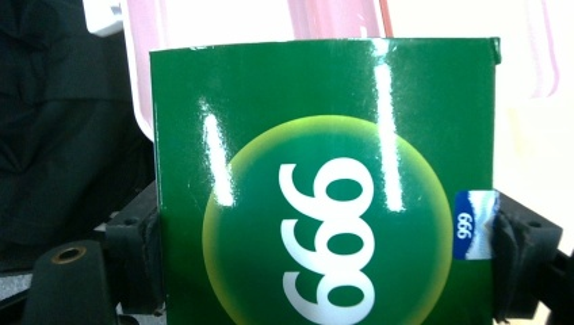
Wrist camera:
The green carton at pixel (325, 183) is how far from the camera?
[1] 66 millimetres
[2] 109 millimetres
1
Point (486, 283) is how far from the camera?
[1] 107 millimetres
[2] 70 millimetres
2
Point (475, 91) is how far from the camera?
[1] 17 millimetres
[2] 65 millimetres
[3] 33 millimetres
2
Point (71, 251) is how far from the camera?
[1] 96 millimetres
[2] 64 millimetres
2
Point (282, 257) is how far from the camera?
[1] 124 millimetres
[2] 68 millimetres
2
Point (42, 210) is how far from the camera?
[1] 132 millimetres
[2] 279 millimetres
2
